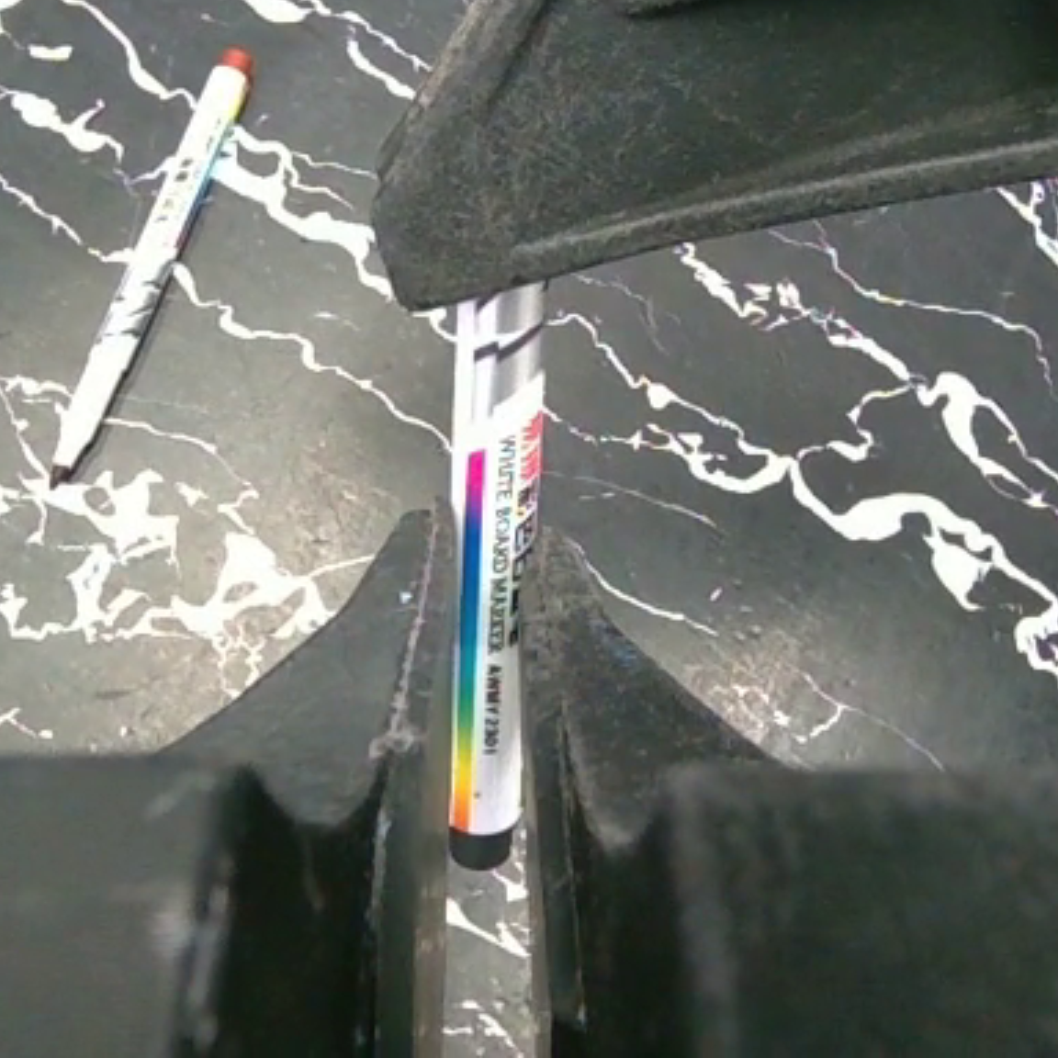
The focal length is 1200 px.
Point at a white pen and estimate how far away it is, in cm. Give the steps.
Pixel: (221, 95)
Edge pixels: (58, 483), (242, 49)
Apparent span = √((242 - 58)² + (483 - 49)²) = 471 px
Physical span ≈ 13.3 cm
Depth = focal length · physical span / apparent span = 1200 · 13.3 / 471 = 33.9 cm
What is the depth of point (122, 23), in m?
0.347
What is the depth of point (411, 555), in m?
0.130
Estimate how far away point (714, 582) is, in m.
0.323
